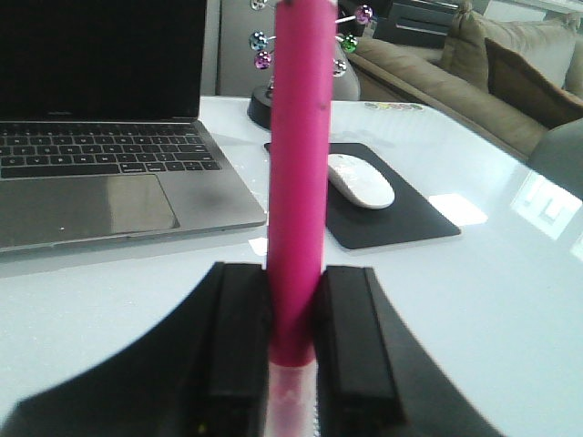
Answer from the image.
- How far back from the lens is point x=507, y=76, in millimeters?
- 1300 mm
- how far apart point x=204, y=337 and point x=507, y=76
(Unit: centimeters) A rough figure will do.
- 142 cm
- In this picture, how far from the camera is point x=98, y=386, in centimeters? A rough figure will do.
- 7 cm
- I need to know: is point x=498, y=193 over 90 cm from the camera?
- no
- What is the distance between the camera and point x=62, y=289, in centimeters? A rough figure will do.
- 31 cm
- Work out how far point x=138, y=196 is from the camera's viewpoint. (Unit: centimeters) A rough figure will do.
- 40 cm
